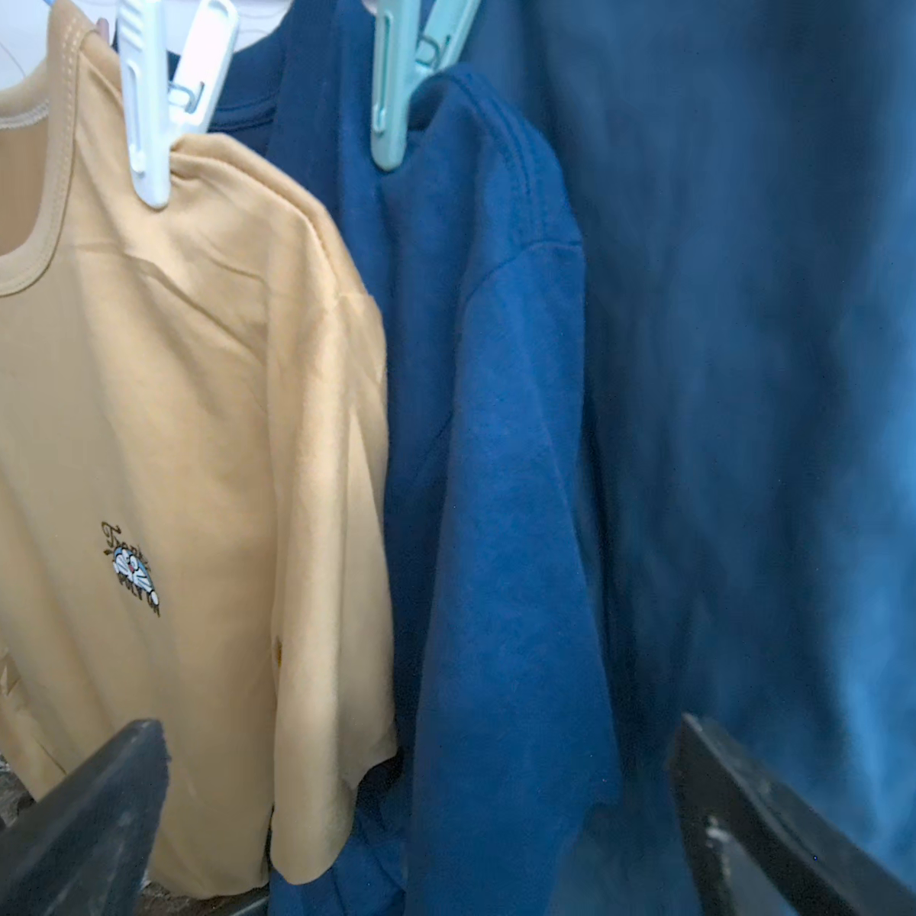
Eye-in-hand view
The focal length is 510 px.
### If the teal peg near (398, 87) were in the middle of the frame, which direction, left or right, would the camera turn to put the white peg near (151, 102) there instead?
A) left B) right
A) left

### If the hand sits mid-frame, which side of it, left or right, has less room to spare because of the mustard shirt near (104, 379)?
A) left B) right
A) left

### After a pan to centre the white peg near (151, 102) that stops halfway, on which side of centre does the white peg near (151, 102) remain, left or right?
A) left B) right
A) left

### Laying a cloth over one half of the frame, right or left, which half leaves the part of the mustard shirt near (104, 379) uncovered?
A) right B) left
A) right

